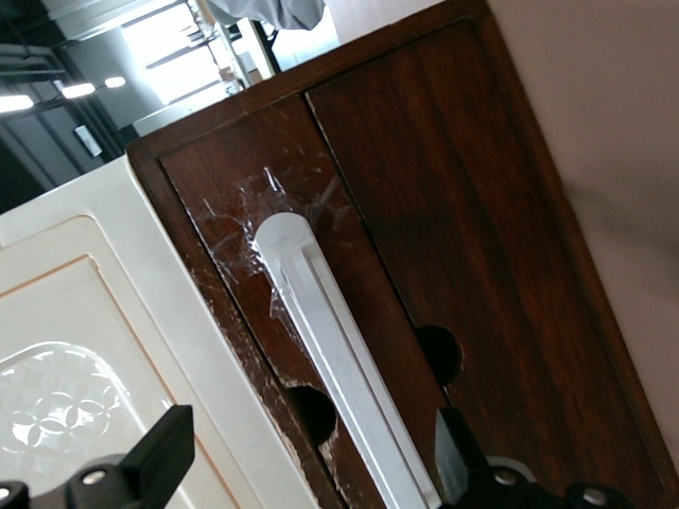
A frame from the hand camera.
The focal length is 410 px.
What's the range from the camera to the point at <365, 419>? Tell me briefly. It's roughly 20.2 cm from the lens.
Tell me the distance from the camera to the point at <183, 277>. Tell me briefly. 21.6 cm.
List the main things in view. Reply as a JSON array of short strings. ["dark brown wooden cabinet", "long white handle or bar", "clear tape or plastic film", "cream-colored panel with a raised border", "black gripper fingers", "ceiling lights", "plain wall"]
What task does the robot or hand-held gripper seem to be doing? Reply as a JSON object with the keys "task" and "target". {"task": "probably reaching for the handle to open or close the cabinet", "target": "white handle on the dark wooden cabinet"}
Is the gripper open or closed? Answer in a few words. Open, fingers spread apart
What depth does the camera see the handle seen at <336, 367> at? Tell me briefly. I'd say 19.6 cm.
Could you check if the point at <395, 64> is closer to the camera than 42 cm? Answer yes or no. yes
